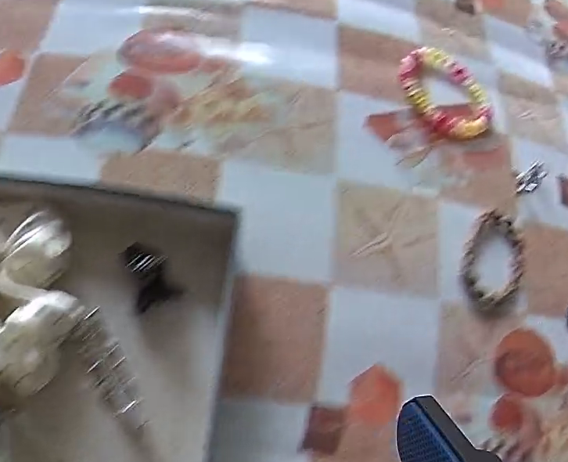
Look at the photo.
Please estimate how far the spot at (203, 338) lies from the white scrunchie near (6, 304). Measure in cm. Answer in JSON.
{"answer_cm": 9.7}
Say the depth of the white scrunchie near (6, 304). Measure in cm. Answer in JSON.
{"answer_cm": 19.2}
What's the as-the-crow-flies distance from the spot at (134, 101) to the spot at (238, 422)? Measure in cm. Answer in JSON.
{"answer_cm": 19.2}
